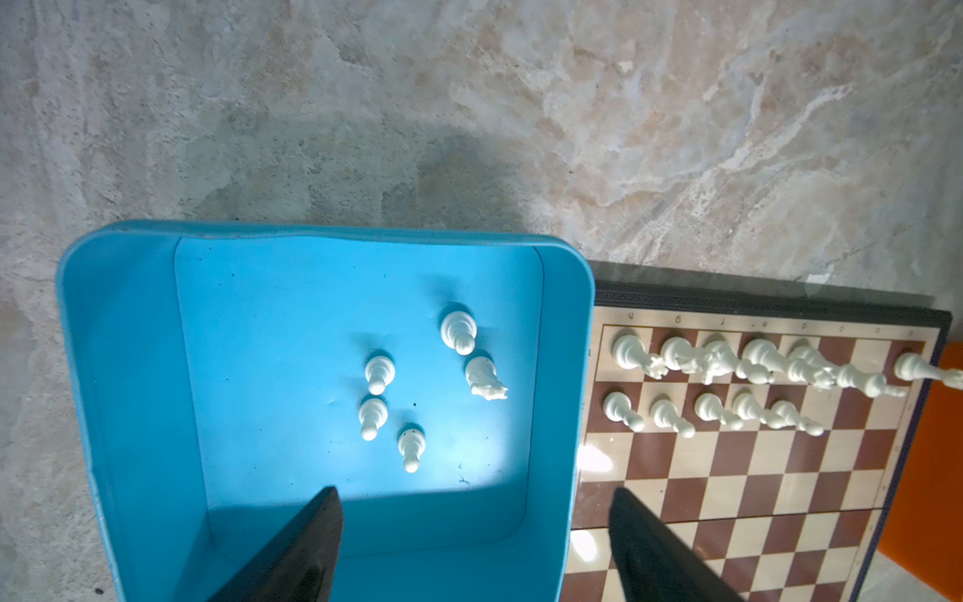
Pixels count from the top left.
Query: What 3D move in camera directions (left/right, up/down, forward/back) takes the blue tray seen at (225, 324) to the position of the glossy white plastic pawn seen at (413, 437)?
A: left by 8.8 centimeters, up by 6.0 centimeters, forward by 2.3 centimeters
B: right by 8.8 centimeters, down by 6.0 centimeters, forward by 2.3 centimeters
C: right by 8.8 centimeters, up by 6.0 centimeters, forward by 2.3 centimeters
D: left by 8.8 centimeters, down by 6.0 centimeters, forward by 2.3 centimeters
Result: B
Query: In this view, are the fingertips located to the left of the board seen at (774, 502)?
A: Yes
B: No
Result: A
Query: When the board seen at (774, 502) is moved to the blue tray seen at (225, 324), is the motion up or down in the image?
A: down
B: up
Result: B
